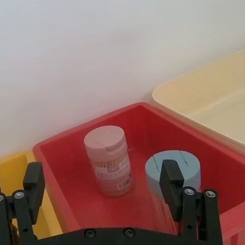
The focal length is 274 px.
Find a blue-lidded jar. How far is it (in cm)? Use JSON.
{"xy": [151, 180], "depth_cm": 26.3}
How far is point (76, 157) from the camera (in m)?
0.416
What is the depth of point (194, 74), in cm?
48.6
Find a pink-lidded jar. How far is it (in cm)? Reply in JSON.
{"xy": [108, 156], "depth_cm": 33.2}
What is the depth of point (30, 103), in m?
0.375
